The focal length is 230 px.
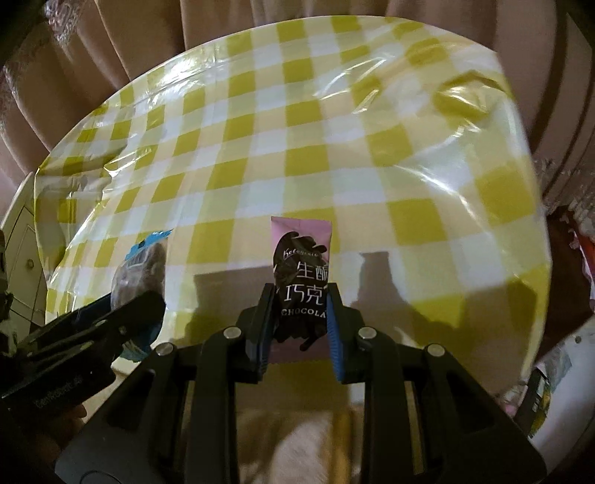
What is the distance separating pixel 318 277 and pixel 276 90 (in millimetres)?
378

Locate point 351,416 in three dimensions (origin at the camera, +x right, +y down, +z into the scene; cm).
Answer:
(3.9, 14.4, 13.3)

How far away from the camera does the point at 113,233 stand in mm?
295

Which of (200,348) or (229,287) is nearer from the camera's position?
(200,348)

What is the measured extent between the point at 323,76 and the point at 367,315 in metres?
0.381

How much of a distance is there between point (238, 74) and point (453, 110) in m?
0.390

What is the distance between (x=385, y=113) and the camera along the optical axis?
0.271 m

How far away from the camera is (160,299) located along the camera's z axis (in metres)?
0.115

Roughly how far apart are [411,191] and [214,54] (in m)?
0.477

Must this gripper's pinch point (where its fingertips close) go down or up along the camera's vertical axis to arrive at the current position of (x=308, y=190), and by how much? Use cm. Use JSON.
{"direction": "up", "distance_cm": 8.3}

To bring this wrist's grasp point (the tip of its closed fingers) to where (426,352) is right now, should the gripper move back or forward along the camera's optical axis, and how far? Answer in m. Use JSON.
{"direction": "back", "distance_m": 0.066}

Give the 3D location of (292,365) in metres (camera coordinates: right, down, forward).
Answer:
(-0.007, 0.109, 0.165)

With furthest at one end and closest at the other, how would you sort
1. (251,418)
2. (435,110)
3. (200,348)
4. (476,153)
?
(435,110) > (476,153) > (251,418) > (200,348)

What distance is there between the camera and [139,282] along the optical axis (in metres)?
0.116

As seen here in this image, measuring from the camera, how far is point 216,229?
0.253 m

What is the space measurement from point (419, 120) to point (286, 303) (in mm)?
263

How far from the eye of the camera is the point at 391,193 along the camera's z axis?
9.37 inches

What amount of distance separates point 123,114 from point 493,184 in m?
0.742

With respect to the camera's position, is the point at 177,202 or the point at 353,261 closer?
the point at 353,261

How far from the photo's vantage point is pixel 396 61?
0.238 meters

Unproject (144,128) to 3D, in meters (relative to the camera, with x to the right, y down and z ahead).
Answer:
(-0.370, -0.242, 0.405)

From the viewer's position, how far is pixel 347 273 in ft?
0.656

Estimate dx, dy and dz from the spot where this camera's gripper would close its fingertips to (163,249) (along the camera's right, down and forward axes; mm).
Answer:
(-92, -25, 2)

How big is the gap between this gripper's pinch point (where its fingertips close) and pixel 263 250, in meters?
0.107

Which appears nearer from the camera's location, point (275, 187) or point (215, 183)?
point (275, 187)

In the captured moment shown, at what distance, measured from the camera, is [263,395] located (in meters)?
0.153

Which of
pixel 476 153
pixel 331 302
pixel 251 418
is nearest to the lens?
pixel 331 302
